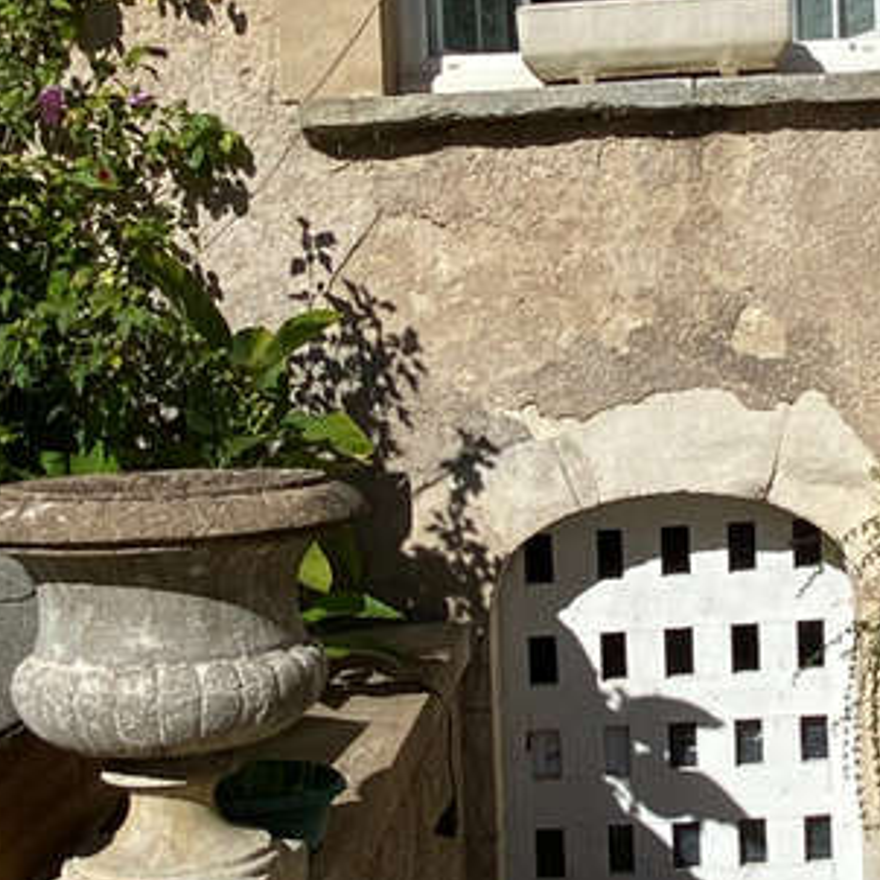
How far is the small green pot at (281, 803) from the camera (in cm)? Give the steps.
Opposite edges: (218, 793), (344, 792)
Physical span ~ 23.3 cm
Span in pixels = sqrt((344 - 218)**2 + (793 - 792)**2) = 126 px
Focal length ~ 1780 px
Distance from the camera = focal length * physical span / span in pixels = 1780 * 23.3 / 126 = 329.2 cm
